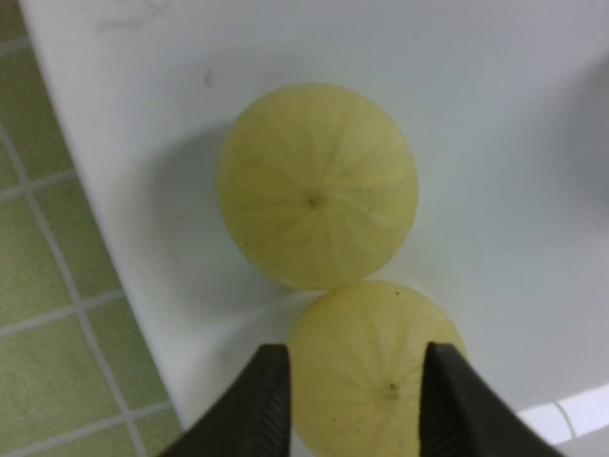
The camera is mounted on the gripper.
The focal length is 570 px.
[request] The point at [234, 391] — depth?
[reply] 94 millimeters
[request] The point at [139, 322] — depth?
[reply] 188 millimeters
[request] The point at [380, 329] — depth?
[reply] 159 millimeters
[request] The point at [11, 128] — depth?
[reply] 186 millimeters
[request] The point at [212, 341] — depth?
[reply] 187 millimeters
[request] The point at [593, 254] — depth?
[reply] 191 millimeters
